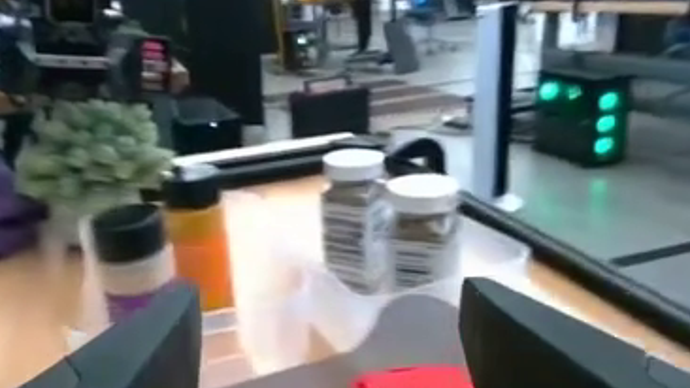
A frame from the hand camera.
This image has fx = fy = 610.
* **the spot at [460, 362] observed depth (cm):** 31
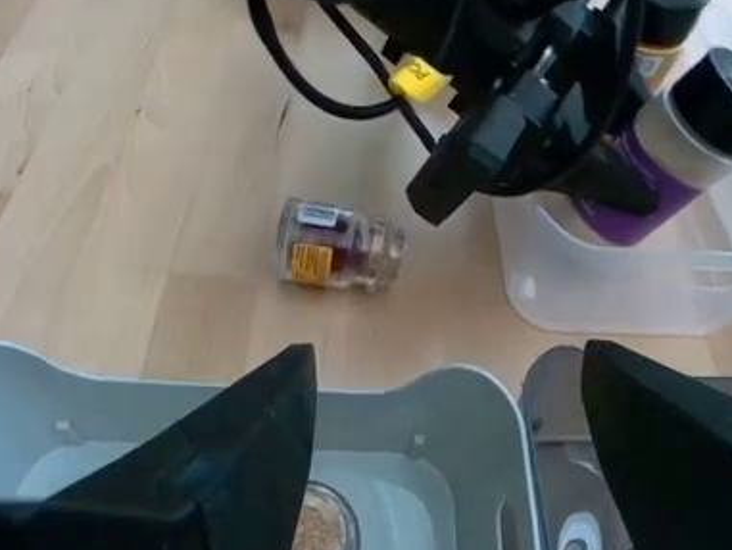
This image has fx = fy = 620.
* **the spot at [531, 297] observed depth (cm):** 31
